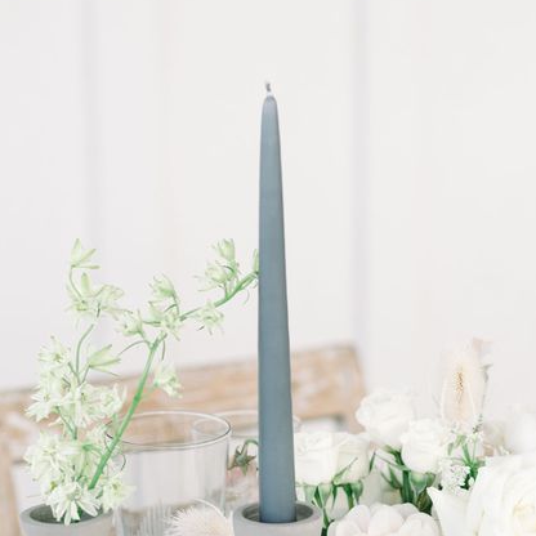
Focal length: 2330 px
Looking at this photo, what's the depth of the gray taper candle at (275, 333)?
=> Approx. 1.2 m
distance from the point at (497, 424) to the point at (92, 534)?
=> Approx. 0.3 m
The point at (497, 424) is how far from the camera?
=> Approx. 1.4 m
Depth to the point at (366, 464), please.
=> Approx. 1.4 m
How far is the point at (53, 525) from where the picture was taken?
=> Approx. 1.3 m
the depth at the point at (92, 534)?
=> Approx. 1.3 m
